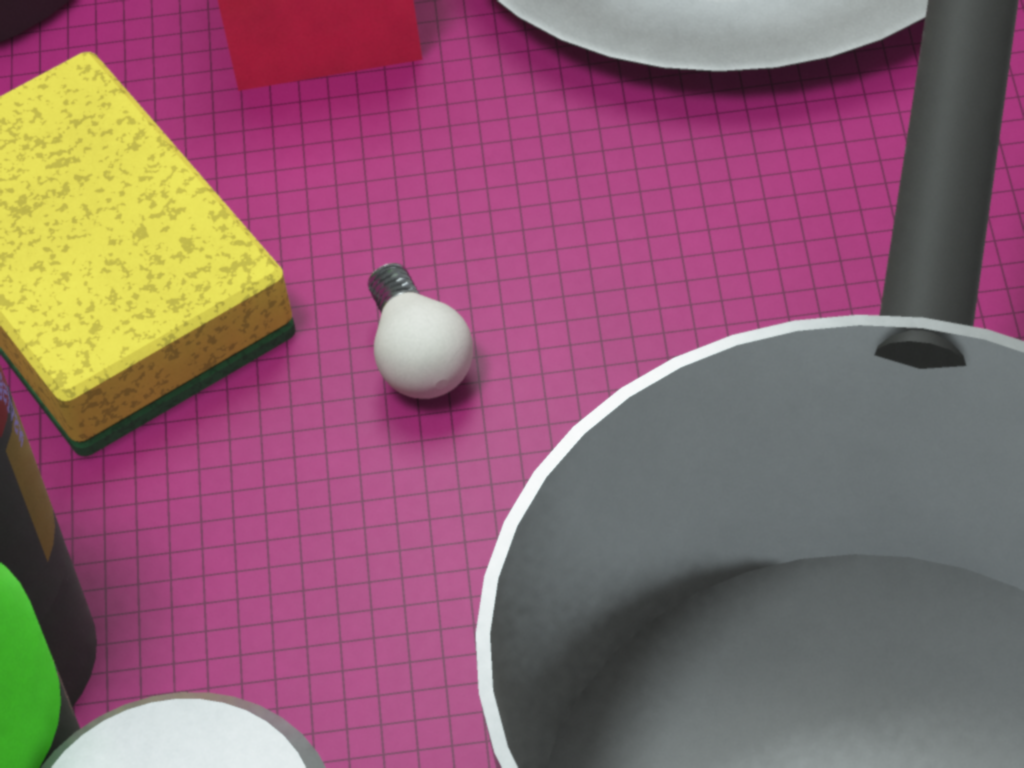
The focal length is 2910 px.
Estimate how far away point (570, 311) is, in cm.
79.8
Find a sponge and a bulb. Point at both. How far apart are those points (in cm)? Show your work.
Sponge: at (119, 261), depth ≈ 78.5 cm
Bulb: at (417, 337), depth ≈ 76.5 cm
Difference across the image ≈ 8.4 cm
Depth difference = 78.5 − 76.5 = 2.0 cm
Distance = √(difference across the image² + depth difference²) = √(8.4² + 2.0²) = 8.6 cm
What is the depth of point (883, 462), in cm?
70.7
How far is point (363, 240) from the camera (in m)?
0.820
